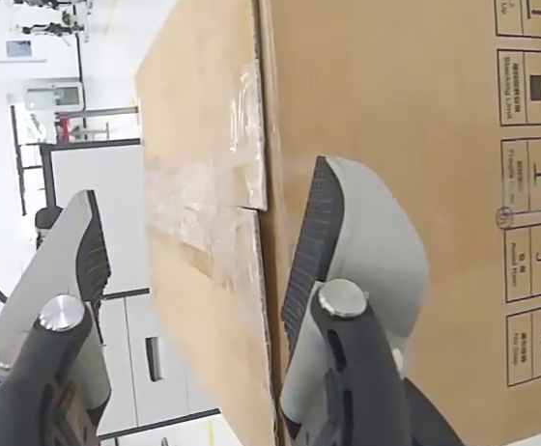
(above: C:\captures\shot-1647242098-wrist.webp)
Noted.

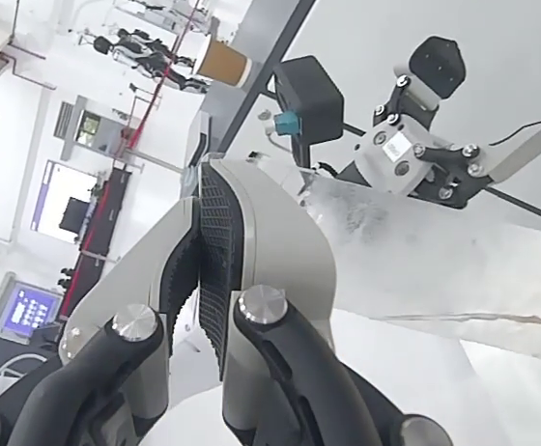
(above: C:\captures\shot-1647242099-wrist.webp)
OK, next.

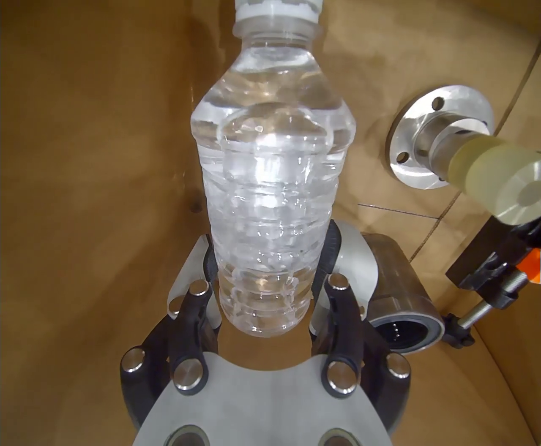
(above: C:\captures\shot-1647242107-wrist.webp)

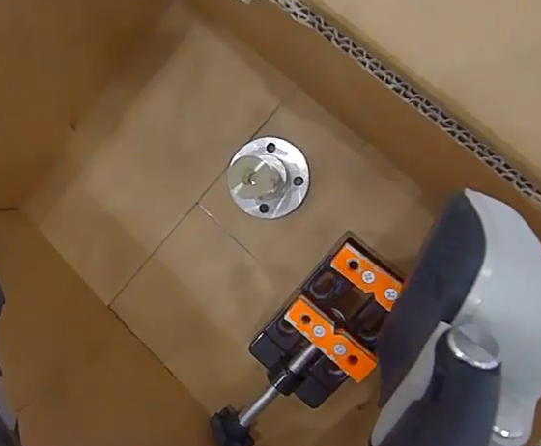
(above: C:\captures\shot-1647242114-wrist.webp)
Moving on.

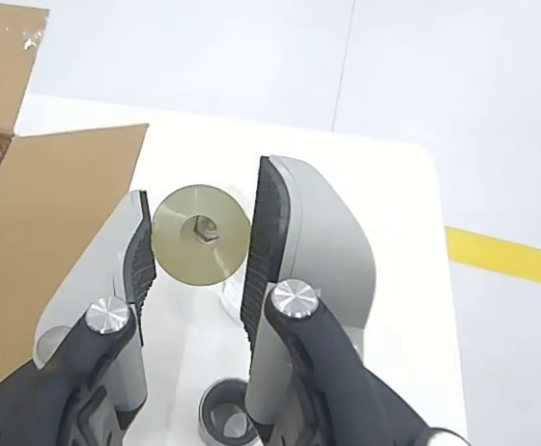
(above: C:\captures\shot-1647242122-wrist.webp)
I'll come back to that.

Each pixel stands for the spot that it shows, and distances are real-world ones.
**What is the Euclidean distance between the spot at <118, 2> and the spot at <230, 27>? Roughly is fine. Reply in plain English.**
Around 42 centimetres, point to point.

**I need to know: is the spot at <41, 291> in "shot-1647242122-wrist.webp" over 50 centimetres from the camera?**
No

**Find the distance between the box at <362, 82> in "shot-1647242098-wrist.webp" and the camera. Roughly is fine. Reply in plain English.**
Looks like 20 centimetres.

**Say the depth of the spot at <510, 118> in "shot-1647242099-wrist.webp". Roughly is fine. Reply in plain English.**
82 centimetres or so.

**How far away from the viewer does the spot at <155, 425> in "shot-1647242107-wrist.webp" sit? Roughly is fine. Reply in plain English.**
Approximately 5 centimetres.

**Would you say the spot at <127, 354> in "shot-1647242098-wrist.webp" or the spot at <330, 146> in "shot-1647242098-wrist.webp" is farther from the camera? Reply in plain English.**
The spot at <127, 354> in "shot-1647242098-wrist.webp", by depth.

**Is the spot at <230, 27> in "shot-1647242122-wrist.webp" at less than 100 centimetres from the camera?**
No

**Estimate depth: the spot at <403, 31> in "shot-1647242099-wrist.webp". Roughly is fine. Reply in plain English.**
70 centimetres, roughly.

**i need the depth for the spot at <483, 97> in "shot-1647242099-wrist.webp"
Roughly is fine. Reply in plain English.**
Maybe 79 centimetres.

